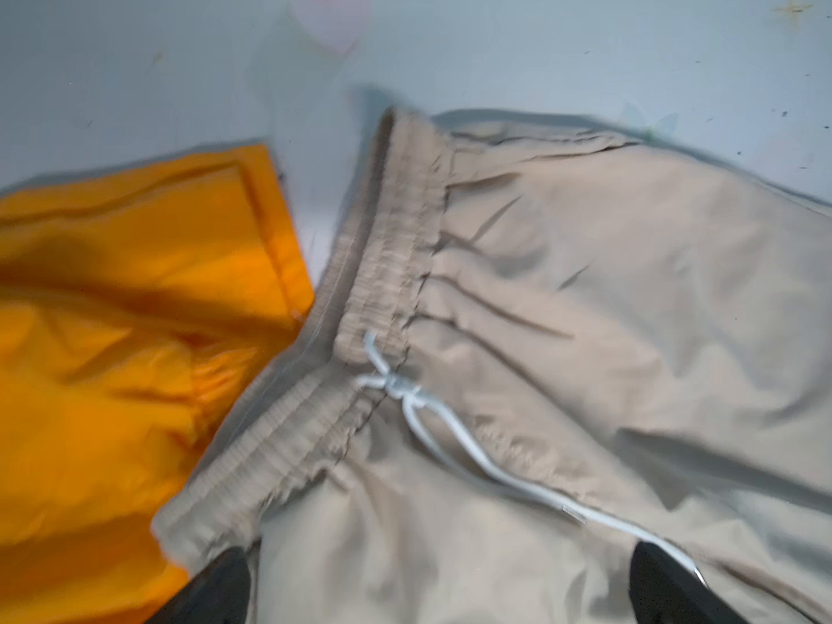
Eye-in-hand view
Tell me whether the beige cloth seen at x=646, y=319 is left or right of the end effector. Return JSON.
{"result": "right"}

Along the approach direction, how far is the beige cloth seen at x=646, y=319 past the fingertips, in metres? Return JSON.
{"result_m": 0.187}

Gripper needs to go left or right to reach the orange cloth seen at x=50, y=349? Return JSON.
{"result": "left"}

how far do the fingers have to go forward to get to the orange cloth seen at x=50, y=349
I need it in metres. Return JSON.
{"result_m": 0.106}

